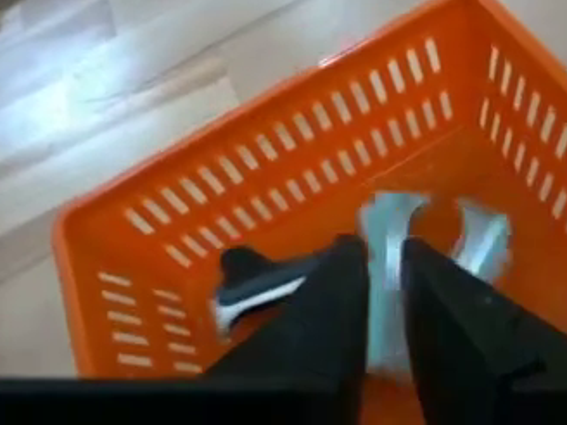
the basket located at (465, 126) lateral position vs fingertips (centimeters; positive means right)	4.5
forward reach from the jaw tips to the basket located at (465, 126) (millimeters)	126
